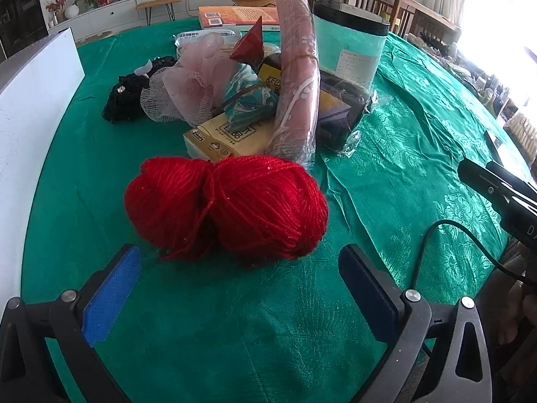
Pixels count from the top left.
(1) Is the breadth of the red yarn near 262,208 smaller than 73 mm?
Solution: Yes.
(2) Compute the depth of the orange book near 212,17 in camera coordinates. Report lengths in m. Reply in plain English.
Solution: From the viewpoint of this photo, the orange book near 212,17 is 0.410 m away.
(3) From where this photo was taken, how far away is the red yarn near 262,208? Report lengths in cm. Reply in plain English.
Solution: The range from the camera to the red yarn near 262,208 is 10.6 cm.
